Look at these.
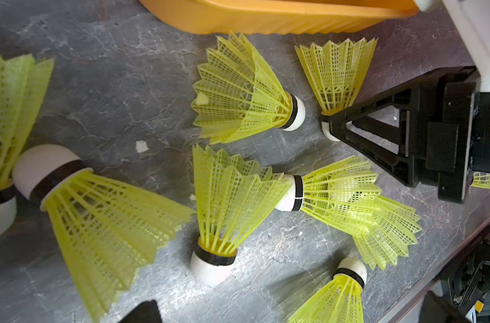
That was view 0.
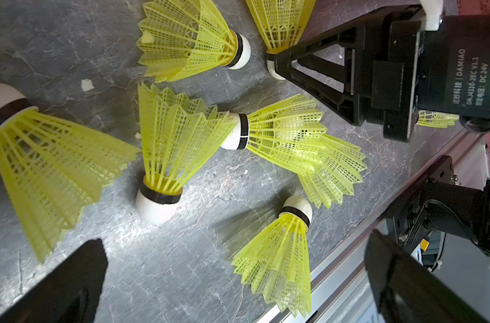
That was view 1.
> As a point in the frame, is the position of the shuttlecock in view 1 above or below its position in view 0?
above
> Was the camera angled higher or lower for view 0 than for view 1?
higher
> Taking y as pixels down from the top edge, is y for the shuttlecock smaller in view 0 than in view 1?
no
